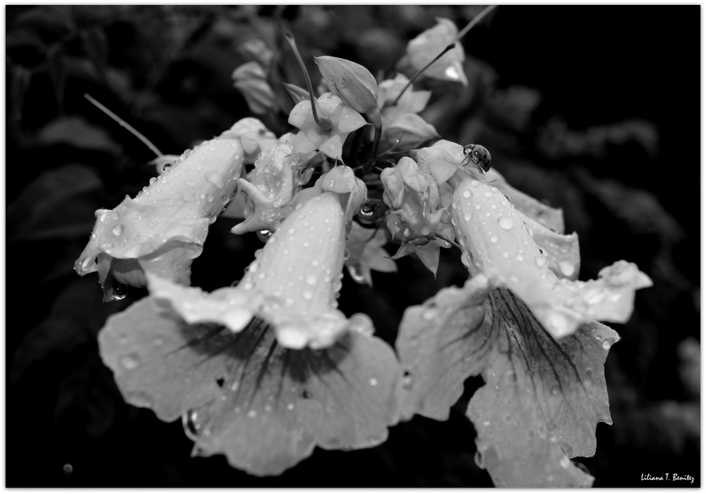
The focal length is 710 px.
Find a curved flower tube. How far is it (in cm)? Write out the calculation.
Position in the image: (289, 275)
Opposite edges: (187, 321), (363, 198)
Size in pixels = √((363 - 187)² + (321 - 198)²) = 215 px
Physical size ≈ 4.0 cm
Depth = focal length · physical size / size in pixels = 710 · 4.0 / 215 = 13.2 cm
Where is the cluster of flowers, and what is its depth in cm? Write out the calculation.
Position in the image: (287, 297)
Opposite edges: (101, 335), (558, 212)
Size in pixels = √((558 - 101)² + (335 - 212)²) = 473 px
Physical size ≈ 9.2 cm
Depth = focal length · physical size / size in pixels = 710 · 9.2 / 473 = 13.8 cm
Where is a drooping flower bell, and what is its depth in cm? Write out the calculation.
Position in the image: (532, 261)
Opposite edges: (433, 166), (623, 321)
Size in pixels = √((623 - 433)² + (321 - 166)²) = 245 px
Physical size ≈ 4.8 cm
Depth = focal length · physical size / size in pixels = 710 · 4.8 / 245 = 13.9 cm
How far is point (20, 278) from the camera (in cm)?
20.9
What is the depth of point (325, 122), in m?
0.150
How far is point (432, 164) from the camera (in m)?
0.152
